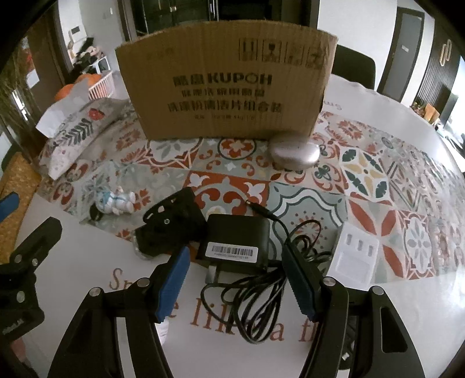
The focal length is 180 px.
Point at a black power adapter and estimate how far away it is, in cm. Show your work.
Pixel: (234, 243)
Endpoints: (201, 241), (267, 246)
Size in the image = √((267 - 201)² + (246 - 241)²) = 66 px
Physical size ≈ 5.0 cm
Depth = focal length × physical size / size in the image = 180 × 5.0 / 66 = 13.6 cm
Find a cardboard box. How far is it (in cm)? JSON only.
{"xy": [239, 79], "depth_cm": 15.3}
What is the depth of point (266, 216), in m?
0.170
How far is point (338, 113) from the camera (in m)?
0.274
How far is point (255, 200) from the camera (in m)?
0.181
